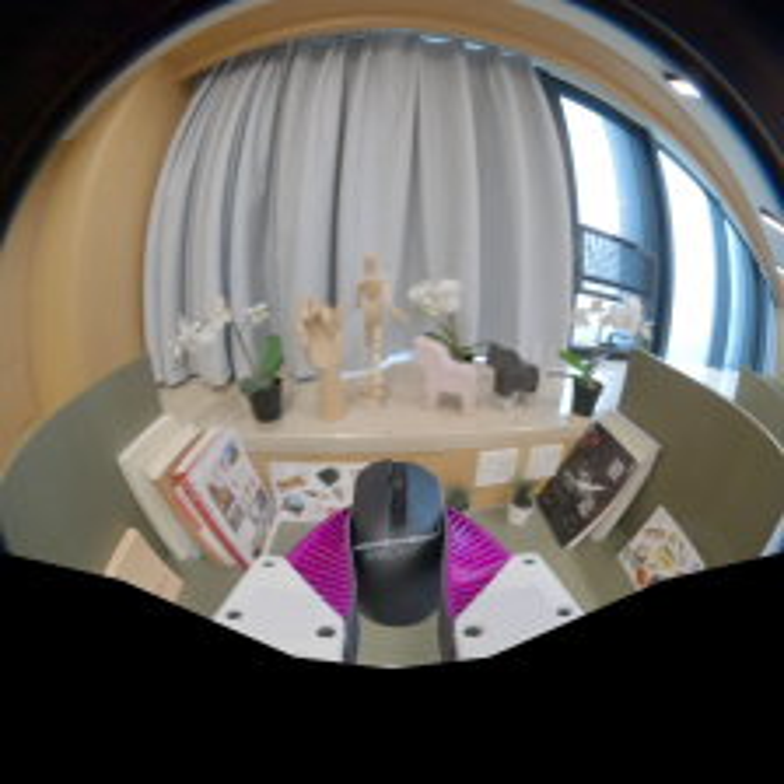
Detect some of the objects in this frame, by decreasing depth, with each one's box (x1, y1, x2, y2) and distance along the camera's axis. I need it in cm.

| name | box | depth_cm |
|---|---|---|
| white orchid plant | [410, 280, 472, 360] | 63.3 |
| wooden mannequin figure | [357, 252, 410, 399] | 62.9 |
| pink animal figurine | [413, 336, 476, 416] | 60.9 |
| small potted plant | [550, 350, 606, 416] | 59.6 |
| black animal figurine | [486, 343, 539, 399] | 59.3 |
| illustrated white card | [270, 462, 364, 522] | 59.1 |
| small potted plant | [508, 480, 536, 525] | 58.4 |
| small potted plant | [444, 483, 469, 514] | 57.5 |
| small potted plant | [238, 336, 284, 420] | 56.7 |
| wooden hand model | [294, 298, 346, 420] | 53.7 |
| black book | [539, 420, 640, 550] | 50.9 |
| white orchid plant | [172, 298, 284, 396] | 49.6 |
| white orchid plant | [550, 298, 654, 388] | 45.5 |
| red and white book | [178, 427, 276, 570] | 45.0 |
| red and white book | [172, 427, 242, 567] | 41.7 |

